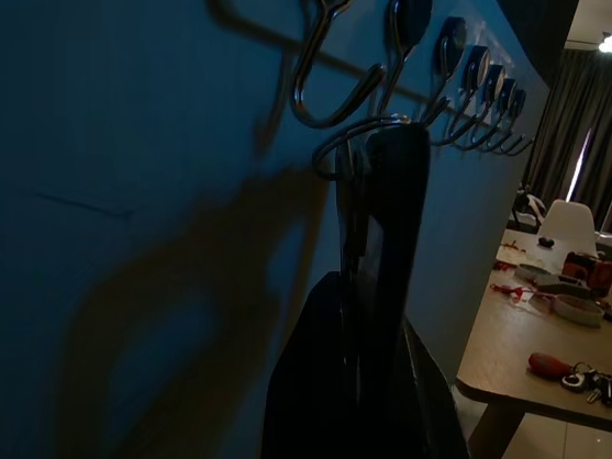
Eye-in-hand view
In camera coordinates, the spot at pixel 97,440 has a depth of 3.4in.
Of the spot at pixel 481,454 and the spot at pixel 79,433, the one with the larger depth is the spot at pixel 481,454.
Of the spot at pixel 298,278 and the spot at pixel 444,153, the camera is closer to the spot at pixel 298,278.
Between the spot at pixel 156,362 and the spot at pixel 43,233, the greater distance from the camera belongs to the spot at pixel 156,362.
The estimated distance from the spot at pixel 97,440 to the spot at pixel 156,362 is 0.7in.
